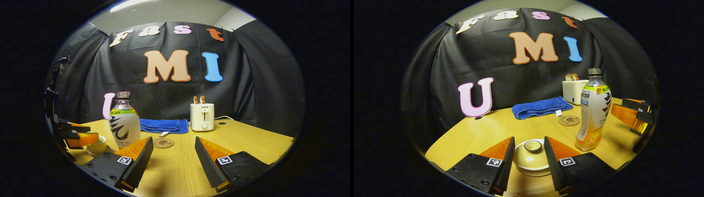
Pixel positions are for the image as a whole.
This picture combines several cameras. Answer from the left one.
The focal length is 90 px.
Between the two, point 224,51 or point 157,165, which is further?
point 224,51

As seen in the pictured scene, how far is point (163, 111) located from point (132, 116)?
2.017 feet

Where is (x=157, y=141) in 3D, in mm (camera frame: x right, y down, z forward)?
(-85, 215, 366)

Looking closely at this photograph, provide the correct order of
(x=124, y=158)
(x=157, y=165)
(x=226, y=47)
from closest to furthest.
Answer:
(x=124, y=158) → (x=157, y=165) → (x=226, y=47)

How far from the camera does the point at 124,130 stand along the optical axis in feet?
0.42

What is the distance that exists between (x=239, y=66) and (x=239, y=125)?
648mm

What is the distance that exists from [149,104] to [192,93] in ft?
1.30

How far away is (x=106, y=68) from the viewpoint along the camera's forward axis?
2.322 ft

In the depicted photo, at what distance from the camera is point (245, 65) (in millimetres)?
638

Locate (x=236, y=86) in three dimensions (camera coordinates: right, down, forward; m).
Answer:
(0.597, -0.156, 0.688)

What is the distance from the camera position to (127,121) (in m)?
0.14

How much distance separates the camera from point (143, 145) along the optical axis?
0.379 ft

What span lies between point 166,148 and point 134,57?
0.87 m

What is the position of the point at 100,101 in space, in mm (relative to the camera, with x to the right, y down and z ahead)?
(-793, 6, 690)

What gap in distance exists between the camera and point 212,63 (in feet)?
2.25

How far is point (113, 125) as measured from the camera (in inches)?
4.76

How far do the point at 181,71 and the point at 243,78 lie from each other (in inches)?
25.38

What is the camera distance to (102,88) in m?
0.71

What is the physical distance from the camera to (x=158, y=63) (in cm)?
68.3

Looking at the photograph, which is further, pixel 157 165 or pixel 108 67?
pixel 108 67

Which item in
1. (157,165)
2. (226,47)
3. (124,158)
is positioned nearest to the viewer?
(124,158)

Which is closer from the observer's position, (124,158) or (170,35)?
(124,158)

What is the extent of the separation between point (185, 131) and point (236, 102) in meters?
0.60
